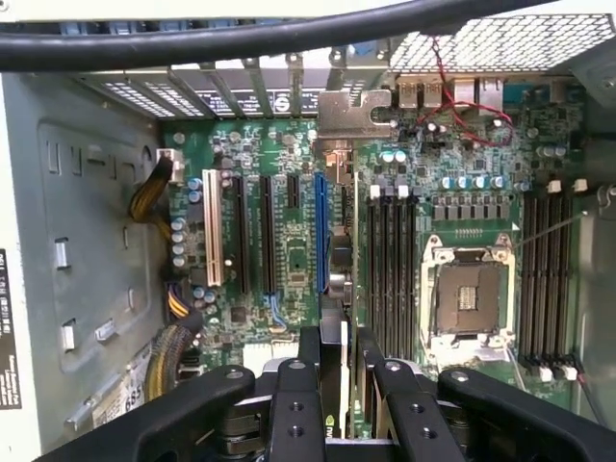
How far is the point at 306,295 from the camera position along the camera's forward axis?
11.67 inches

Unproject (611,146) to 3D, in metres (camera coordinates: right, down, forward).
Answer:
(0.217, -0.063, 0.266)

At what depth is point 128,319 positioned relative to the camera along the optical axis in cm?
23.4

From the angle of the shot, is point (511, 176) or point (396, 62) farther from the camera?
point (511, 176)

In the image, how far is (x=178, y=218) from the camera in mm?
285

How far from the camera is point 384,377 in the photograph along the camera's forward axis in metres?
0.103

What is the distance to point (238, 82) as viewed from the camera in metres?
0.195

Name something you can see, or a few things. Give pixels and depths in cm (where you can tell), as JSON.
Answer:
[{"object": "gpu", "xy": [340, 288]}, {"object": "bare processor socket", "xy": [467, 298], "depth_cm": 30.0}]

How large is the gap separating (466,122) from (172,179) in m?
0.221

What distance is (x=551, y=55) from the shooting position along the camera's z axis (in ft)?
0.719

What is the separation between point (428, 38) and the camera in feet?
0.597

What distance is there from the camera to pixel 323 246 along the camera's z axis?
0.934 ft

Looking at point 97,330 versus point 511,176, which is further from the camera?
point 511,176

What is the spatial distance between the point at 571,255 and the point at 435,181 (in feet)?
0.416

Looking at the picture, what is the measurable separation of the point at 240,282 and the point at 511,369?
9.09 inches

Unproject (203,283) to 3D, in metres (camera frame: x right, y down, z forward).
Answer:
(-0.079, 0.036, 0.287)

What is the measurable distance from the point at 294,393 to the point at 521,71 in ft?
0.844
